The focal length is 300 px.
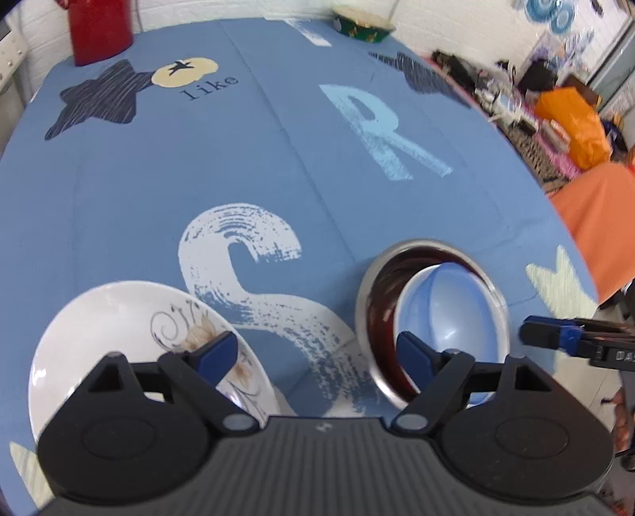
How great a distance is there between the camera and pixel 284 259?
0.801 ft

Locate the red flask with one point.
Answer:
[99,29]

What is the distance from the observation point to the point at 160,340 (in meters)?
0.165

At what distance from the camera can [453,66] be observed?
2.463 ft

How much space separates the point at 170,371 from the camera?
0.260 feet

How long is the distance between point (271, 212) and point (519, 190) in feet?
1.336

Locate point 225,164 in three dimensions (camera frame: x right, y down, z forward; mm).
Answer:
(-103, -100, 274)

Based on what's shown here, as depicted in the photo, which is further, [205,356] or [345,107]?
[345,107]

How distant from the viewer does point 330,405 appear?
0.659ft

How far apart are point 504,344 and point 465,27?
108.0 centimetres

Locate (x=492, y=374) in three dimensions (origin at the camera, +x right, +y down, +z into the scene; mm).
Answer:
(56, 38, 85)

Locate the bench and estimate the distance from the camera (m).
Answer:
(198,158), 0.269 m

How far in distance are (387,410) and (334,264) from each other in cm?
12.9

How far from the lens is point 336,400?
0.668 feet

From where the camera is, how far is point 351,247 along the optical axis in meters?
0.266

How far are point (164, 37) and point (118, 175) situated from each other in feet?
1.350

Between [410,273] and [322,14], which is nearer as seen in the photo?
[410,273]

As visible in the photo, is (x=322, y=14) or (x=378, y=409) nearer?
(x=378, y=409)

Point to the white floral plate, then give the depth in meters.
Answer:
[118,317], 0.155 meters

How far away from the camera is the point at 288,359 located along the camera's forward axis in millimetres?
209
